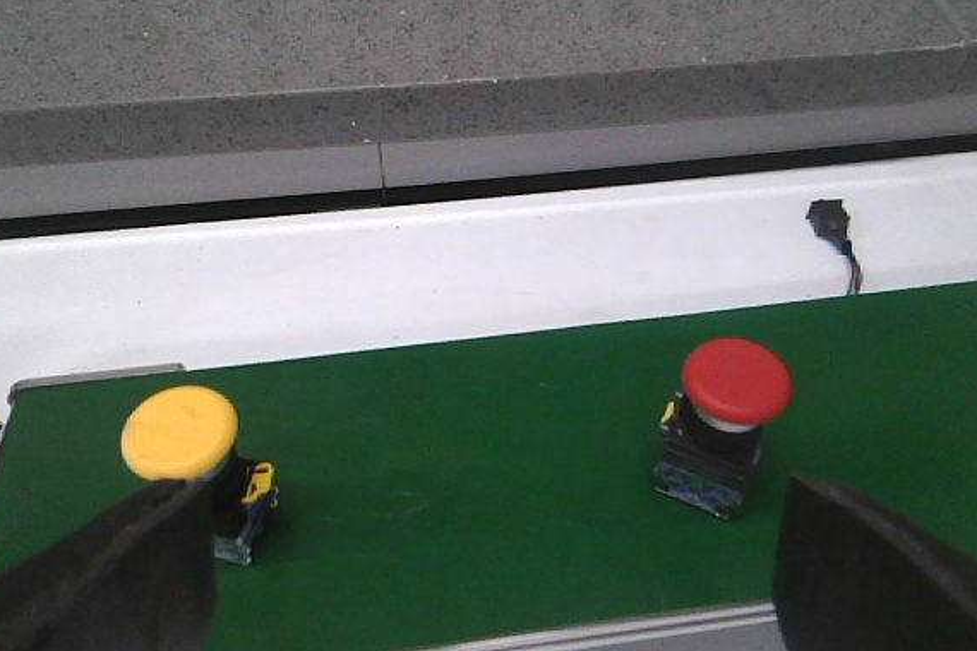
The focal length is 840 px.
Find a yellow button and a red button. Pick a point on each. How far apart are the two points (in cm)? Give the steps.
Yellow button: at (180, 434), depth ~ 27.9 cm
Red button: at (736, 379), depth ~ 29.4 cm
Offset in the image plane ~ 18.9 cm
Depth offset = 29.4 - 27.9 = 1.5 cm
Distance = sqrt(offset in the image plane**2 + depth offset**2) = sqrt(18.9**2 + 1.5**2) = 19.0 cm
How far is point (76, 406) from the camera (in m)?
0.377
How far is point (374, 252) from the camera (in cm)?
53.9
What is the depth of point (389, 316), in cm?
50.5
